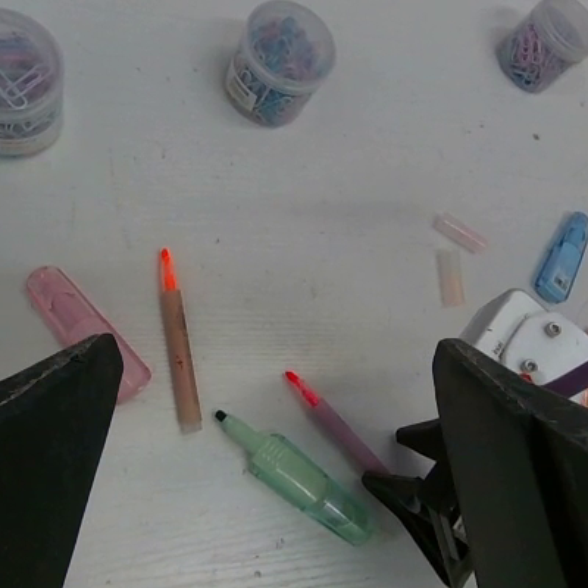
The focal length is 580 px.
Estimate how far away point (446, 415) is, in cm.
13.7
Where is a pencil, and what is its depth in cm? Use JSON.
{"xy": [174, 307], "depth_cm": 33.0}
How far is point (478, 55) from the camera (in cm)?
47.8
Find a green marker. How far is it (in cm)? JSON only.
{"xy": [278, 462], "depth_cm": 32.4}
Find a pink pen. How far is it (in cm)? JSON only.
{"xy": [321, 410], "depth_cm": 34.8}
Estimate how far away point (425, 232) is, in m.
0.41
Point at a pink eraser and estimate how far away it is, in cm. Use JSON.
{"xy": [59, 302], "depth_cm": 30.6}
